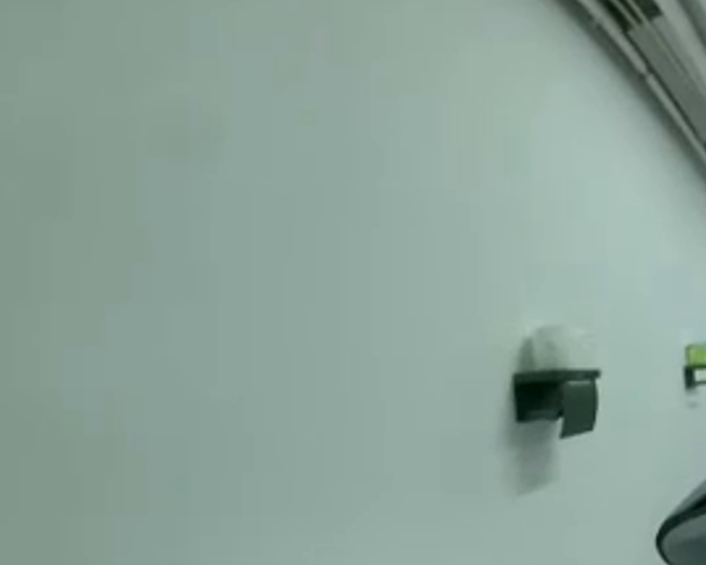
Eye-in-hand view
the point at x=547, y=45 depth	109.1cm.
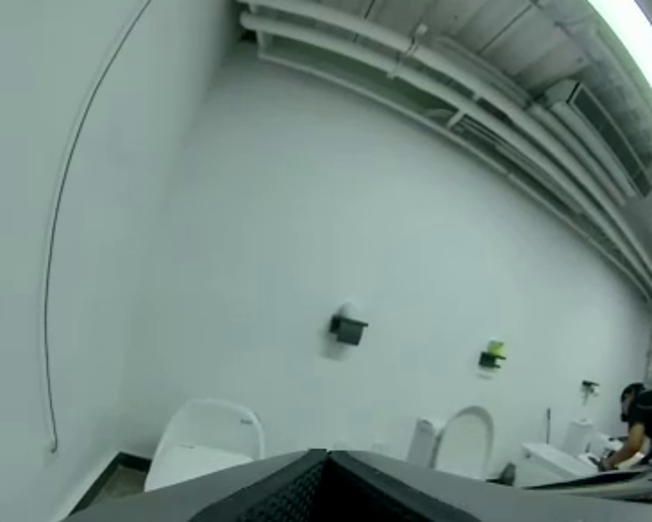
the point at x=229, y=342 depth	126.8cm.
